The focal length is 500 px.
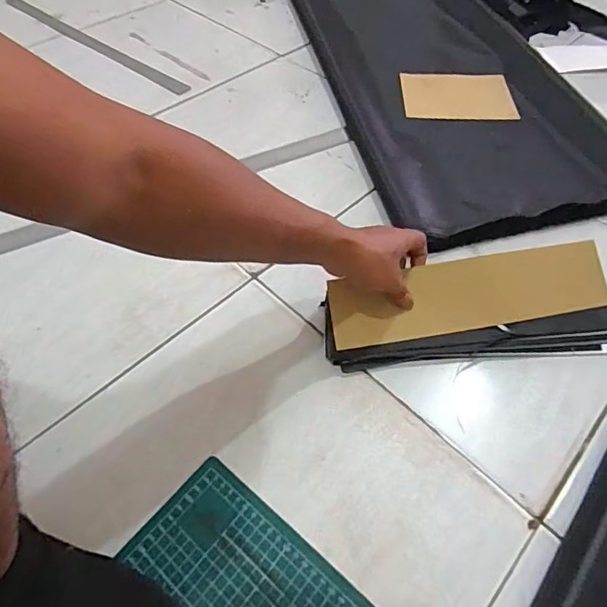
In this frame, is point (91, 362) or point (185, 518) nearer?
point (185, 518)

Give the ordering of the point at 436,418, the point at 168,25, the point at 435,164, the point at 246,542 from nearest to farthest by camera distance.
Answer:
the point at 246,542, the point at 436,418, the point at 435,164, the point at 168,25

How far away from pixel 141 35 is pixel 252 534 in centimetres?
100.6

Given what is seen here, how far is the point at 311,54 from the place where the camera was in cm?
96.9

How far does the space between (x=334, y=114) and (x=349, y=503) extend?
619 millimetres

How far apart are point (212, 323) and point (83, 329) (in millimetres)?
143

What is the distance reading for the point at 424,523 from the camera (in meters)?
0.475

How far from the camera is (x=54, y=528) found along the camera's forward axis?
48.4 cm

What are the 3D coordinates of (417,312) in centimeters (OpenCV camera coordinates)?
(13.0, 0.9, 56.3)

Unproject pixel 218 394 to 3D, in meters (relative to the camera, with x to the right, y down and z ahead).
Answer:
(-0.086, 0.092, 0.563)

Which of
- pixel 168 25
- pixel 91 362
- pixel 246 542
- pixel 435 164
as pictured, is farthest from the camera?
pixel 168 25

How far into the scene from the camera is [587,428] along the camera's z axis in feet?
1.660

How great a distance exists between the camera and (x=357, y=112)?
2.706 ft

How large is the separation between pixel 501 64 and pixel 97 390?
878 millimetres

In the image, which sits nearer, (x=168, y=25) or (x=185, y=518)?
(x=185, y=518)

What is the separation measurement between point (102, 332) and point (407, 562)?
401mm

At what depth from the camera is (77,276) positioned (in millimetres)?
654

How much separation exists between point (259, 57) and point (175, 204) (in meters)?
0.797

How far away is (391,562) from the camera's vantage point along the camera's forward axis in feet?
1.508

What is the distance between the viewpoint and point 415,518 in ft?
1.566

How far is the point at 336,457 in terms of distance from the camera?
0.514 metres

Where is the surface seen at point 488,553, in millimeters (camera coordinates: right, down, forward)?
(163, 214, 455)

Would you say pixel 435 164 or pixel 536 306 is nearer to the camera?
pixel 536 306
